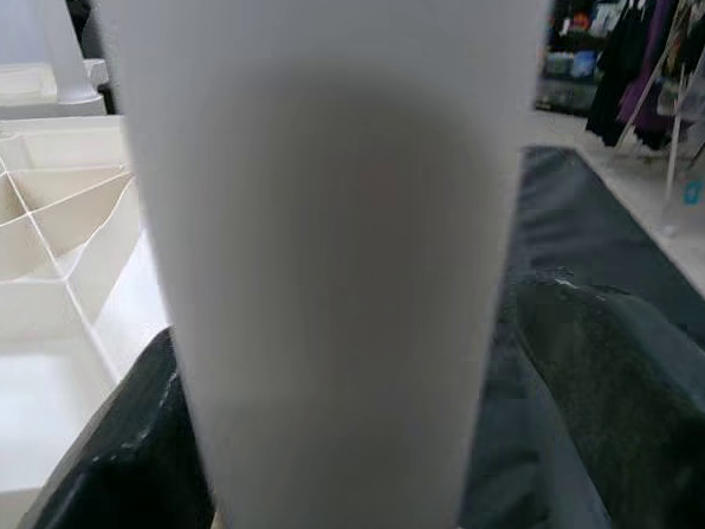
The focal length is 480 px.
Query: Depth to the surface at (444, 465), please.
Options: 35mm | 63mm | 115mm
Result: 63mm
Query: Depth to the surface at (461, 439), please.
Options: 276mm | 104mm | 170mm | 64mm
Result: 64mm
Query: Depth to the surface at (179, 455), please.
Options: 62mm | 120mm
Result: 62mm
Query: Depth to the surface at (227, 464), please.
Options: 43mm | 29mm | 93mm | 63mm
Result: 63mm
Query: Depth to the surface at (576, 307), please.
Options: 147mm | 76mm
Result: 76mm
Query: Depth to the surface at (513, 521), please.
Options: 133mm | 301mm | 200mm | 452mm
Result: 200mm
